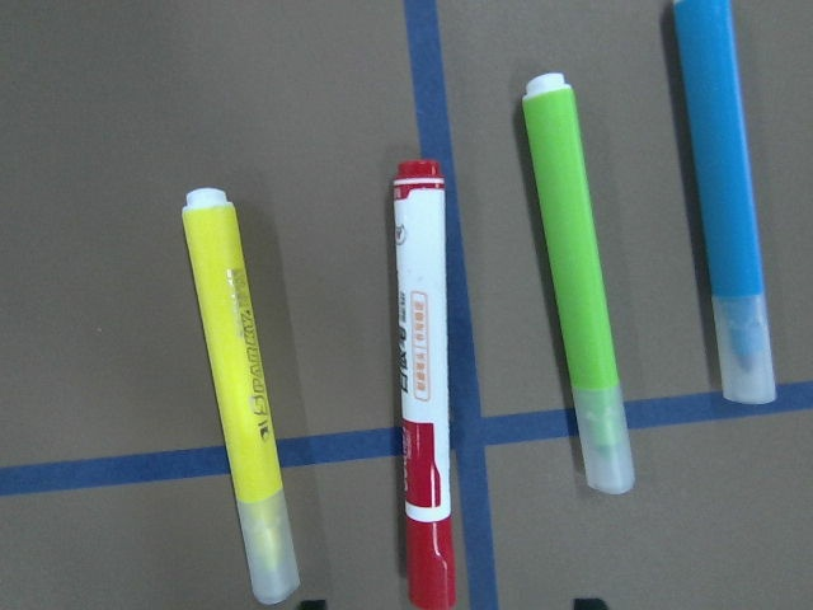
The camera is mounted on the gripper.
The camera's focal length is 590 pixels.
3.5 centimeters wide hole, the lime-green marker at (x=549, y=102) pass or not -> Yep.
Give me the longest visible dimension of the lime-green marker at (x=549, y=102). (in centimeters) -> Somewhere around 13.3 centimeters.
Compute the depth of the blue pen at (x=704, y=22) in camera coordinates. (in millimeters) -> It's about 172 millimeters away.
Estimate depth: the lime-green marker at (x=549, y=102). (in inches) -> Somewhere near 6.8 inches.
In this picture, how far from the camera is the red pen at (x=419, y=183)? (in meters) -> I'd say 0.175 meters.
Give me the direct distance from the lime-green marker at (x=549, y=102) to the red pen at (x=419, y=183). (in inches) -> Roughly 1.8 inches in a straight line.
